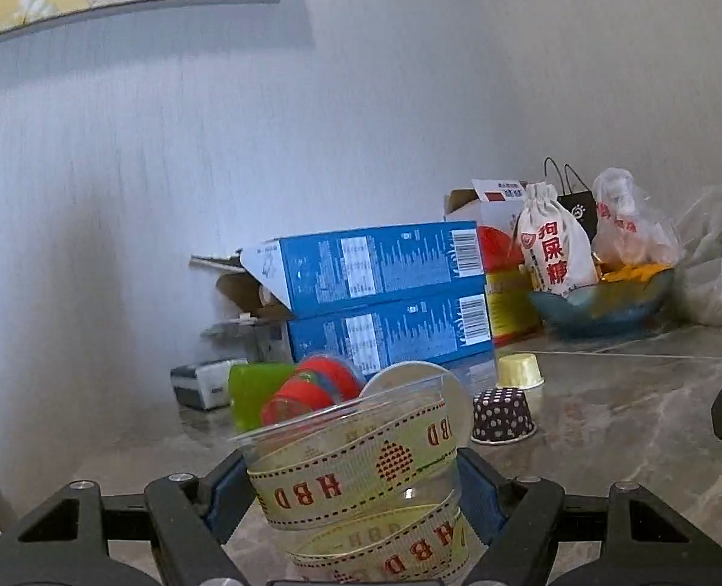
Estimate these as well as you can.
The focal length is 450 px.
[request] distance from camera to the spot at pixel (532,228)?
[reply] 64.2 cm
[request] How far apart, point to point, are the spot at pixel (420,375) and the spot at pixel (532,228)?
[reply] 46.9 cm
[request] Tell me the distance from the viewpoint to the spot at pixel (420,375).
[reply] 25.6 cm
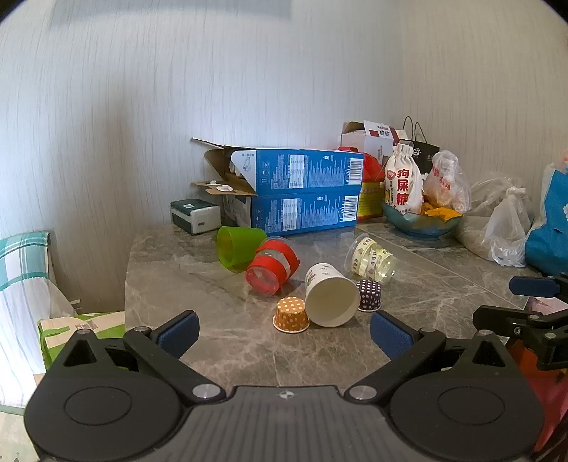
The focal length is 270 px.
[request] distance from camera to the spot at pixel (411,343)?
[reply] 9.4 cm
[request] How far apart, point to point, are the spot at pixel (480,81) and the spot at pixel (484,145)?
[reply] 26.8 cm
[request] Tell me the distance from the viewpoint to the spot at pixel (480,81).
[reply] 65.1 cm
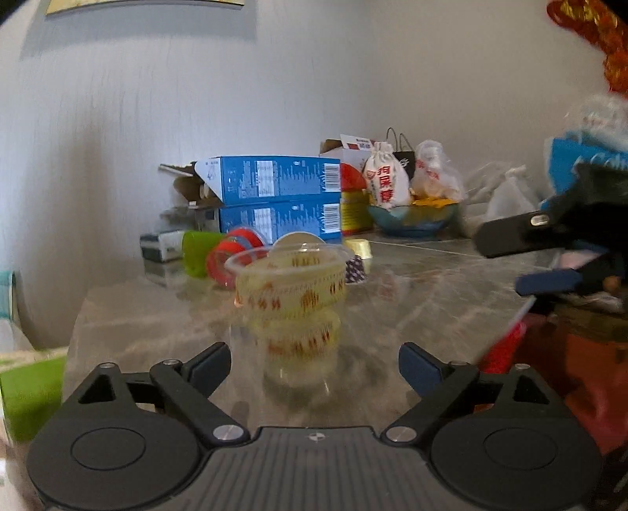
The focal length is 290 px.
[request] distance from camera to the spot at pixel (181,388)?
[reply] 7.7 cm
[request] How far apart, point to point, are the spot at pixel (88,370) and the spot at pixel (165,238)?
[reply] 47.1 cm
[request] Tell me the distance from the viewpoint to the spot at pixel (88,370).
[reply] 17.4 cm
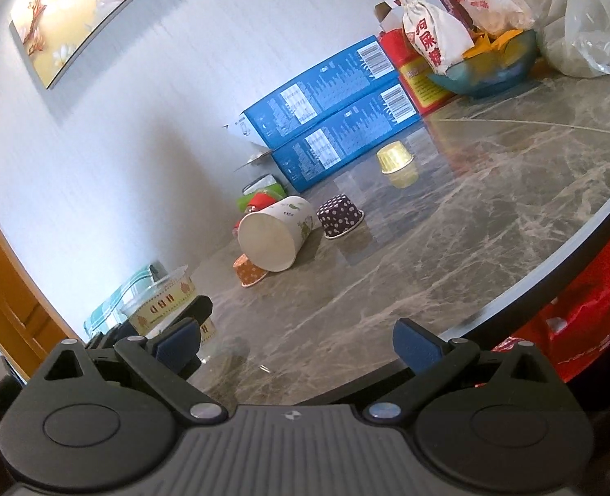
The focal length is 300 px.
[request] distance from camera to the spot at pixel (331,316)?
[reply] 20.8 cm
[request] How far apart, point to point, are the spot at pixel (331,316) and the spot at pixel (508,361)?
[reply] 14.6 cm
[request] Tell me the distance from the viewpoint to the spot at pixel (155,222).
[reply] 90.0 cm
